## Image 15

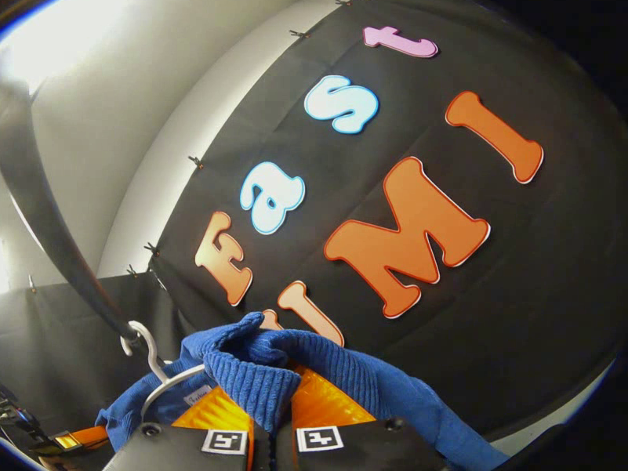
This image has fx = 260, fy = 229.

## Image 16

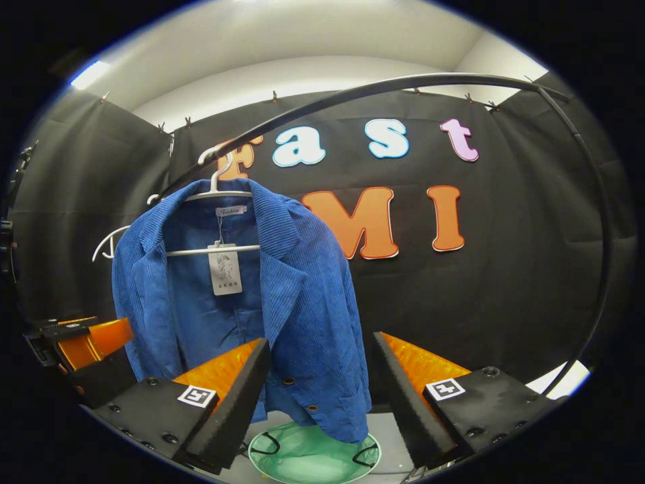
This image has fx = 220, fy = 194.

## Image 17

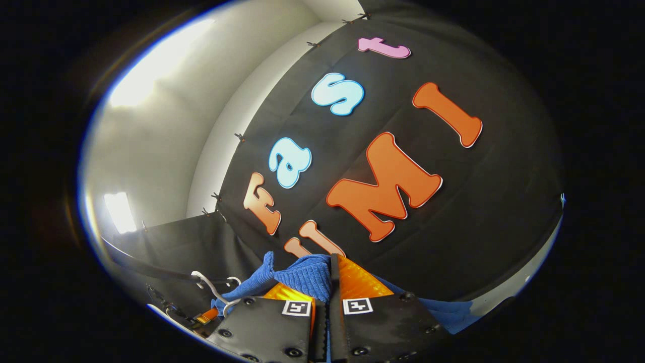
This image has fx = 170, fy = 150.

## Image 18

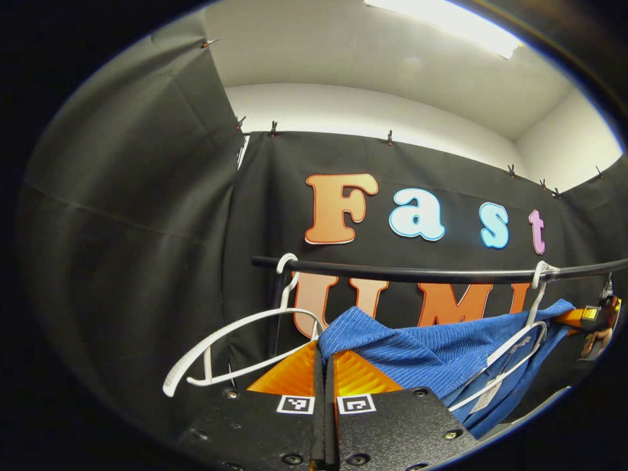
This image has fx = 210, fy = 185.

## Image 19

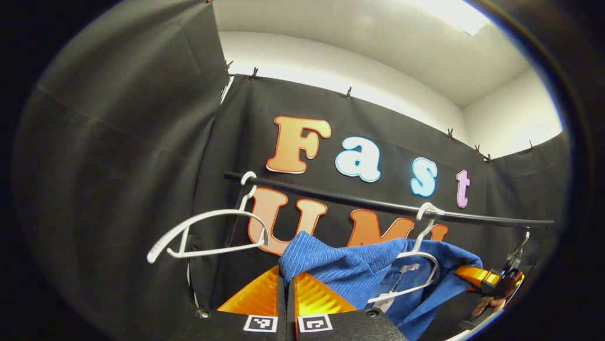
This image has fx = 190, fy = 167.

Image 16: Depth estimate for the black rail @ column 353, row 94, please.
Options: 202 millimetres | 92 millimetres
202 millimetres

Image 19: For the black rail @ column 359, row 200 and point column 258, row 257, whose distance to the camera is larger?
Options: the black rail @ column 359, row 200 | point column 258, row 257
point column 258, row 257

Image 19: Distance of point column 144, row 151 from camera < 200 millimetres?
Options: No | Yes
No

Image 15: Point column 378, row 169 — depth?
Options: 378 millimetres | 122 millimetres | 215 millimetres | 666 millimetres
666 millimetres

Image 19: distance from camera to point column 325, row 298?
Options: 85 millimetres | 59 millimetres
85 millimetres

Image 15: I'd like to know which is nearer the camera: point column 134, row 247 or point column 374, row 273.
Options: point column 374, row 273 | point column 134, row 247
point column 374, row 273

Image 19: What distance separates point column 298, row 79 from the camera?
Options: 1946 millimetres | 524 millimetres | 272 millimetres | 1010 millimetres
1010 millimetres

